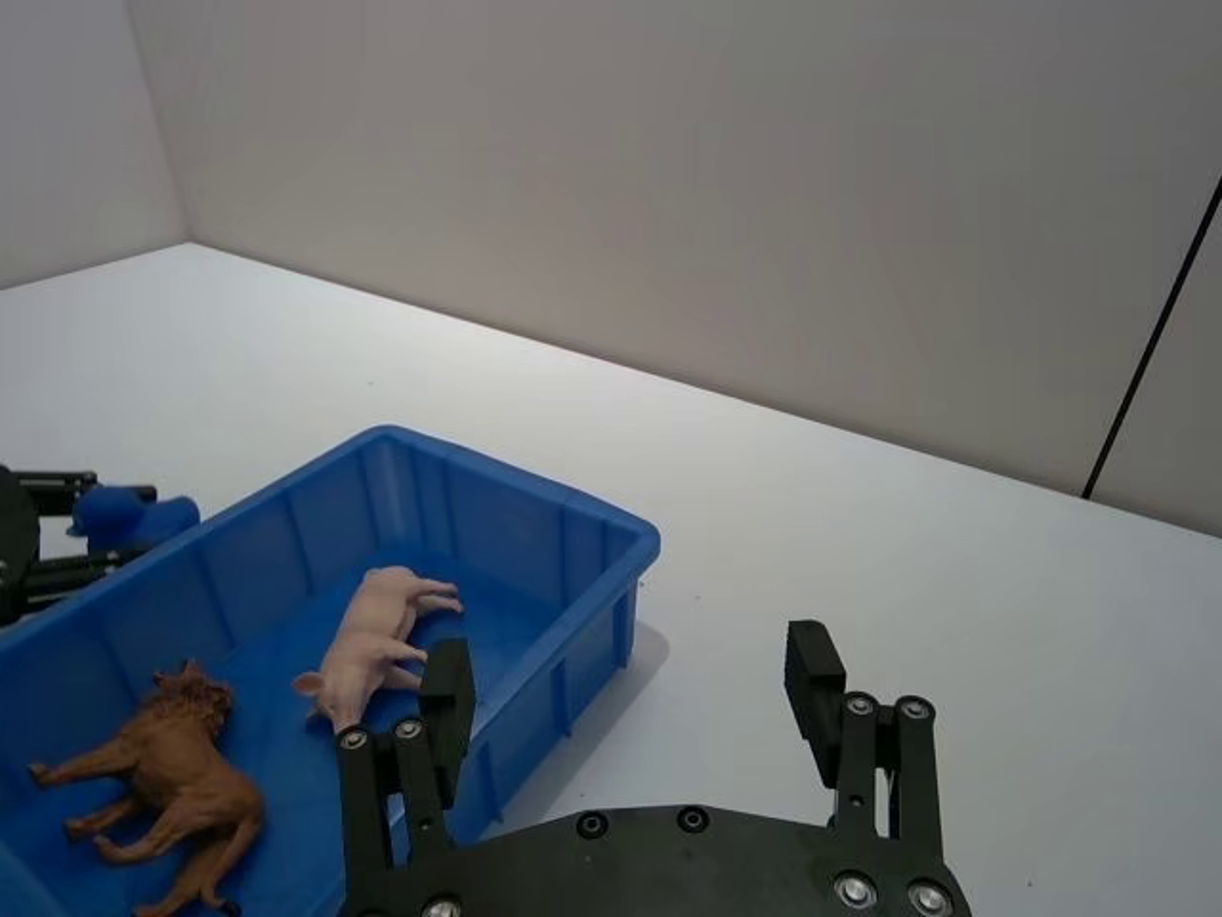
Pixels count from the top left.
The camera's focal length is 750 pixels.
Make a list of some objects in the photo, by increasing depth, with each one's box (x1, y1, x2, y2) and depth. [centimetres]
- brown toy lion: [29, 661, 263, 917]; 27.8 cm
- pink toy pig: [292, 567, 462, 734]; 32.9 cm
- blue plastic bin: [0, 428, 659, 917]; 38.5 cm

